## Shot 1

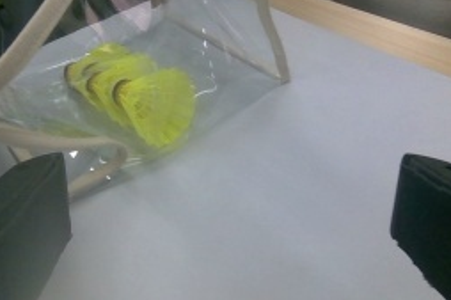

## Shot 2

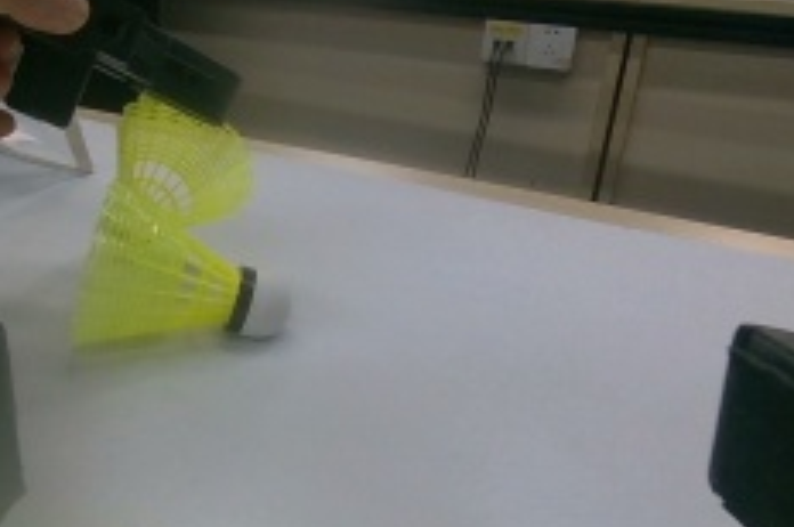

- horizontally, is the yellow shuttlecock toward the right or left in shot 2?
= left
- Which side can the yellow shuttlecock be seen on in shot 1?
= left
